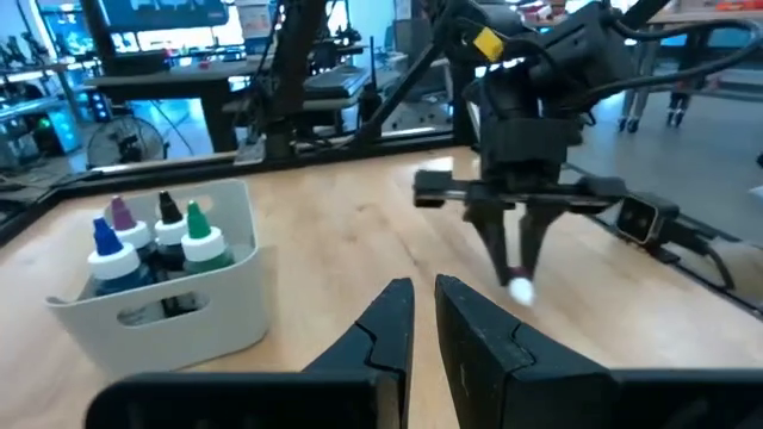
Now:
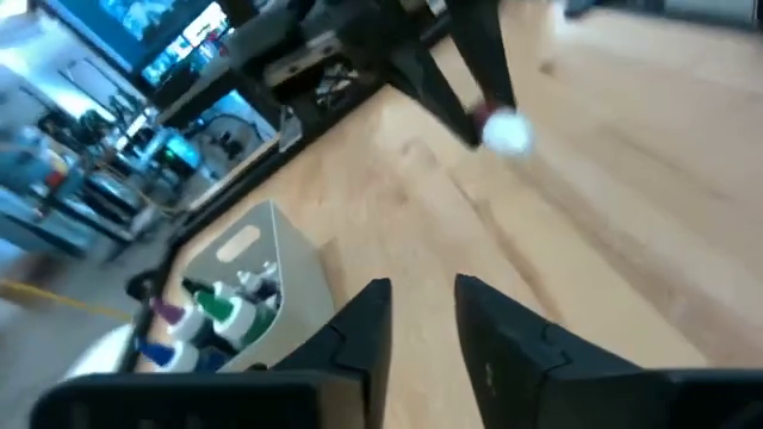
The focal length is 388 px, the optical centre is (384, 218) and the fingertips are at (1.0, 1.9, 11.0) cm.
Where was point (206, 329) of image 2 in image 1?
[153, 247]
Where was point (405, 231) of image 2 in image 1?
[349, 261]
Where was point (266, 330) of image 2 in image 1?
[225, 267]
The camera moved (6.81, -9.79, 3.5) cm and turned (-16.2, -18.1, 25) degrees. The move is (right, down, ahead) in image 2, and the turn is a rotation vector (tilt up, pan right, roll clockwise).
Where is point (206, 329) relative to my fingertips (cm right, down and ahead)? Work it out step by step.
Match in image 1: (153, 247)
Lens distortion: small
With the camera's turn undone = (153, 247) rotated by (16.2, 18.1, -25) degrees = (302, 201)
Disparity in y = 201 − 329 = -128 px
Pixels from centre = 201 − 218 = -17 px
Depth = (focal length × move down − pixels from centre × move ahead) ÷ disparity = (388 × (-9.79) − (-17) × 3.5) ÷ (-128) = (-3798.52 − (-59.5)) ÷ (-128) = -3739.02 ÷ (-128) = 29.2 cm
Right of the camera = (x − centre x) × depth ÷ focal length = (206 − 384) × 29.2 ÷ 388 = -13.4 cm
Down from the camera = (y − centre y) × depth ÷ focal length = (329 − 218) × 29.2 ÷ 388 = 8.4 cm
From the fingertips = (right, down, depth) − fingertips = (-13.4, 8.4, 29.2) − (1.0, 1.9, 11.0) = (-14.4, 6.5, 18.2) cm
Is that point where the fingertips would close? no
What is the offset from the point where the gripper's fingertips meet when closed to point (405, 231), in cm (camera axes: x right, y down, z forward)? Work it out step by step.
Match in image 1: (349, 261)
Lens distortion: small
With the camera's turn undone = (349, 261) rotated by (16.2, 18.1, -25) degrees = (468, 137)
Disparity in y = 137 − 231 = -94 px
Pixels from centre = 137 − 218 = -81 px
Depth = (focal length × move down − pixels from centre × move ahead) ÷ disparity = (388 × (-9.79) − (-81) × 3.5) ÷ (-94) = (-3798.52 − (-283.5)) ÷ (-94) = -3515.02 ÷ (-94) = 37.4 cm
Right of the camera = (x − centre x) × depth ÷ focal length = (405 − 384) × 37.4 ÷ 388 = 2.0 cm
Down from the camera = (y − centre y) × depth ÷ focal length = (231 − 218) × 37.4 ÷ 388 = 1.3 cm
From the fingertips = (right, down, depth) − fingertips = (2.0, 1.3, 37.4) − (1.0, 1.9, 11.0) = (1.0, -0.6, 26.4) cm
Is that point where the fingertips would close? no
